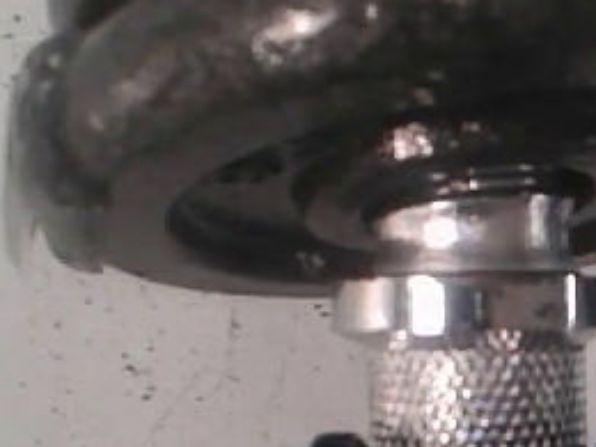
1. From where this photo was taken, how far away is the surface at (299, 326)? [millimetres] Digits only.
166
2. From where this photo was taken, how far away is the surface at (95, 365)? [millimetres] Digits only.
156
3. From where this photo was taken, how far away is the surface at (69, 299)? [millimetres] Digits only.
155
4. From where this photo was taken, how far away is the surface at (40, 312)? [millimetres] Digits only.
155
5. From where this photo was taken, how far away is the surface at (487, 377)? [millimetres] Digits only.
89
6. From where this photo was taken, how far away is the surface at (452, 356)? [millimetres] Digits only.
90
